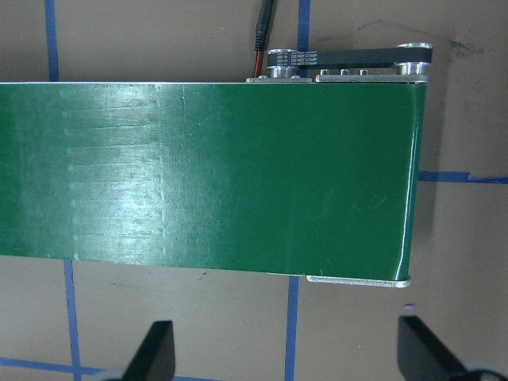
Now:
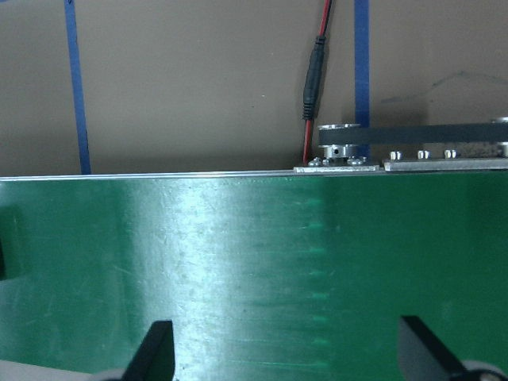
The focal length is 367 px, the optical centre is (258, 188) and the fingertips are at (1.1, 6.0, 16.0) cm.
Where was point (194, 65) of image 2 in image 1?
out of view
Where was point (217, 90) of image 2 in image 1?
[182, 21]
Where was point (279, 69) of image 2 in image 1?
[237, 6]
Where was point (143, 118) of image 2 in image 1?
[112, 42]
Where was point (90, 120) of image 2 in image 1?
[61, 42]
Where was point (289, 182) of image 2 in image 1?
[239, 89]
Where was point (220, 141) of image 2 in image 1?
[182, 65]
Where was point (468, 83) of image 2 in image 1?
[384, 29]
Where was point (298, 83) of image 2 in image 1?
[252, 19]
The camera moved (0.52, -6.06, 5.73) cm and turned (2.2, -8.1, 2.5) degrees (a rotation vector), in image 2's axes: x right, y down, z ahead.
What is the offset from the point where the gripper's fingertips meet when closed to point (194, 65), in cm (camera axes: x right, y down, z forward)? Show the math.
Same point in image 1: out of view, so can't triangulate
Depth by eye ≈ 29.5 cm
Right of the camera = (x − centre x) × depth ÷ focal length = (194 − 258) × 29.5 ÷ 367 = -5.1 cm
Down from the camera = (y − centre y) × depth ÷ focal length = (65 − 188) × 29.5 ÷ 367 = -9.9 cm
Offset = (right, down, depth) − fingertips = (-5.1, -9.9, 29.5) − (1.1, 6.0, 16.0) = (-6.2, -15.9, 13.5) cm
Is that point where the fingertips would close? no
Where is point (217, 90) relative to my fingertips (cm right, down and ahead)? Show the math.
Same point in image 1: (182, 21)
Lens distortion: small
With the camera's turn undone = (182, 21) rotated by (-2.2, 8.1, -2.5) degrees = (229, 43)
Shift in y = 43 − 90 = -47 px
Pixels from centre = 43 − 188 = -145 px
Depth = (focal length × move down − pixels from centre × move ahead) ÷ shift = (367 × (-6.06) − (-145) × 5.73) ÷ (-47) = (-2224.02 − (-830.85)) ÷ (-47) = -1393.17 ÷ (-47) = 29.6 cm
Right of the camera = (x − centre x) × depth ÷ focal length = (217 − 258) × 29.6 ÷ 367 = -3.3 cm
Down from the camera = (y − centre y) × depth ÷ focal length = (90 − 188) × 29.6 ÷ 367 = -7.9 cm
Offset = (right, down, depth) − fingertips = (-3.3, -7.9, 29.6) − (1.1, 6.0, 16.0) = (-4.4, -13.9, 13.6) cm
Is that point where the fingertips would close? no
